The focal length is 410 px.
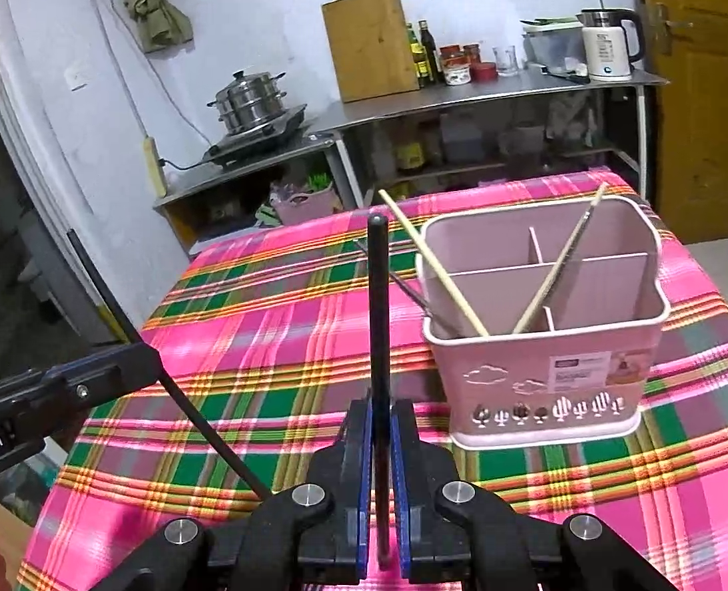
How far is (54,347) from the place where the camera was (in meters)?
2.197

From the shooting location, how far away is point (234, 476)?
0.321 m

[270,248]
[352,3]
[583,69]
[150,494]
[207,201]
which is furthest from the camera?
[207,201]

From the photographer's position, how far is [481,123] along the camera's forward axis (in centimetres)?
145.5

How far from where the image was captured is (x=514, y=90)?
3.561 ft

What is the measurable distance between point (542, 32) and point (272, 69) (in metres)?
1.079

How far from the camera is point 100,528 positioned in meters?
0.299

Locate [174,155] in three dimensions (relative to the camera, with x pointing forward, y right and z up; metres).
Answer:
(1.513, -0.793, 0.590)

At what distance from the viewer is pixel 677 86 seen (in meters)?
0.962

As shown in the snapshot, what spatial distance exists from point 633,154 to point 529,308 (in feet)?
4.641

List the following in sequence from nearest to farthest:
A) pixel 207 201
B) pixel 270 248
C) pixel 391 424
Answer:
pixel 391 424
pixel 270 248
pixel 207 201

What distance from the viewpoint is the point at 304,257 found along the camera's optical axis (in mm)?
601

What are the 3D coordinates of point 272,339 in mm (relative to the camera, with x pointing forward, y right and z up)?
(461, -105, -50)

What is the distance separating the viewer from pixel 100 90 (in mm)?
1109

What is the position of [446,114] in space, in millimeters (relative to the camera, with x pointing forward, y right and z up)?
(1436, 310, 695)

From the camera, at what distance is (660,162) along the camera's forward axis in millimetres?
1149

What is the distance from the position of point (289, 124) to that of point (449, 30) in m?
0.730

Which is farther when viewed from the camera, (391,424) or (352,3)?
(352,3)

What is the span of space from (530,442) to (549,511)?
56 mm

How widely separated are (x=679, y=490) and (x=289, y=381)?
1.169 ft

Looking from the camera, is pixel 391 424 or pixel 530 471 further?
pixel 530 471

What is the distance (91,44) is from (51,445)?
1370 millimetres

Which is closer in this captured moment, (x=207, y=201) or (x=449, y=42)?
(x=449, y=42)
